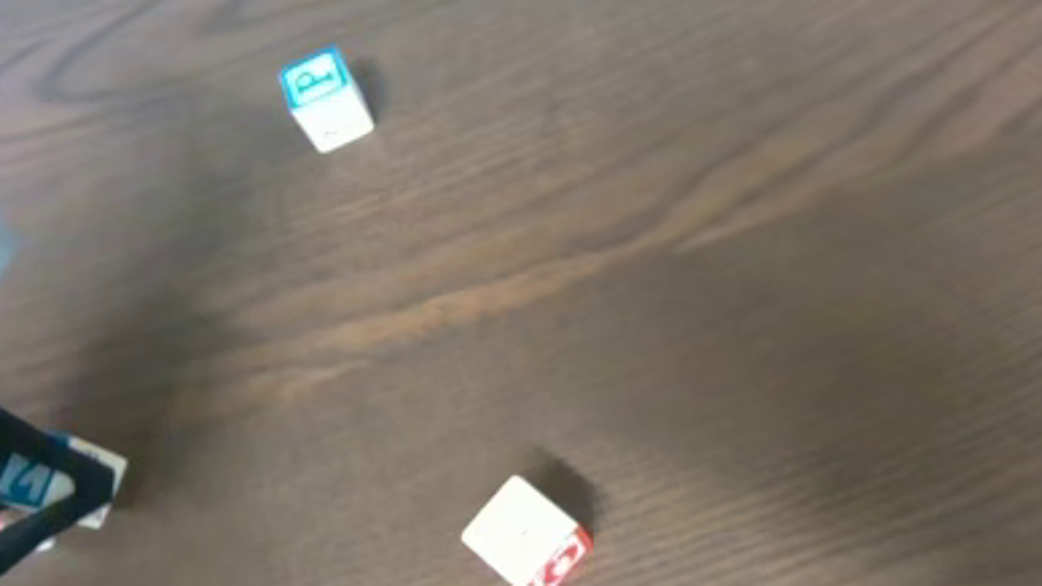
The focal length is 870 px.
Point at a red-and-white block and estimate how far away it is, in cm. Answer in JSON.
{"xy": [525, 536], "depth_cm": 30.0}
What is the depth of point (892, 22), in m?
0.391
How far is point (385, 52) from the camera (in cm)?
44.7
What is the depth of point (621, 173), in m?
0.387
